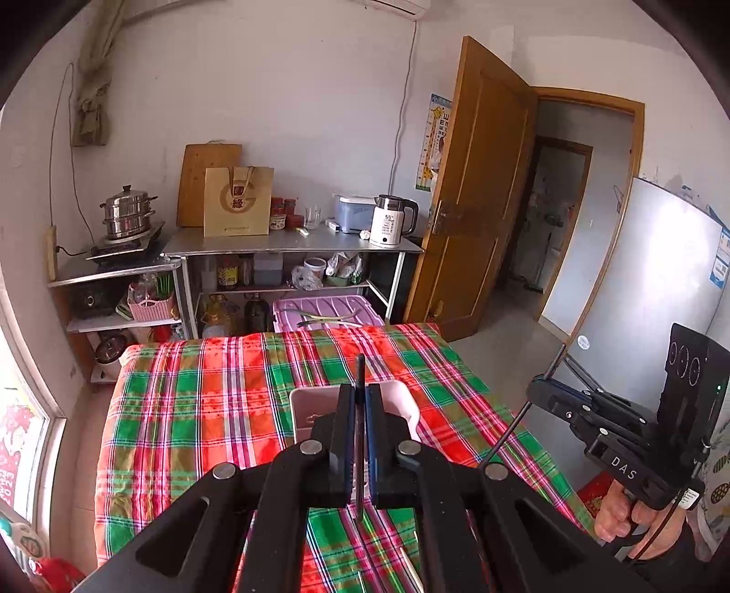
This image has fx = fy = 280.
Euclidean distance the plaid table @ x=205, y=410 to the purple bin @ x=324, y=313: 1.070 meters
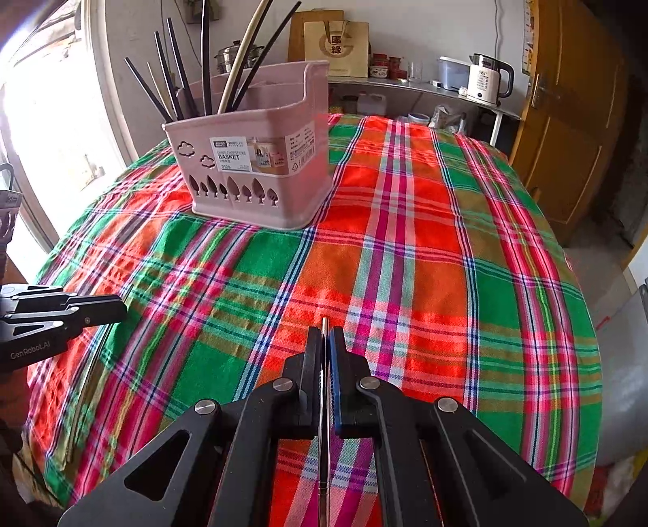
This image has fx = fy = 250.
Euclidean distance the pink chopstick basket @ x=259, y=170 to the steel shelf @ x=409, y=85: 1.084 meters
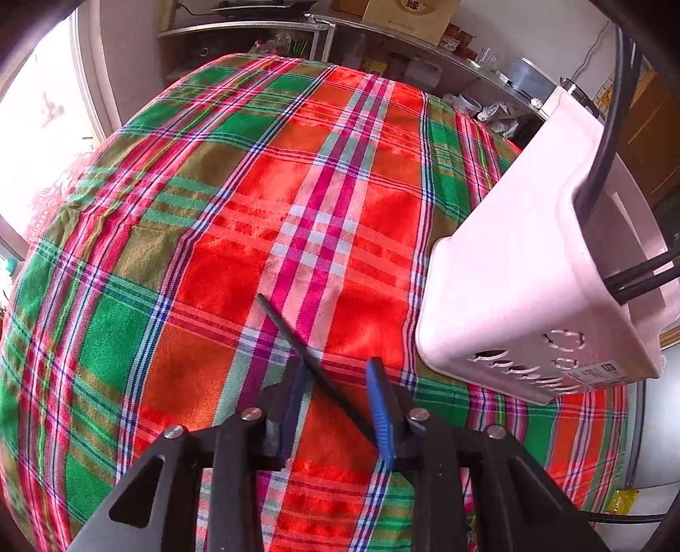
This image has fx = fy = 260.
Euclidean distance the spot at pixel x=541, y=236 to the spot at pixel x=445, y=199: 0.137 meters
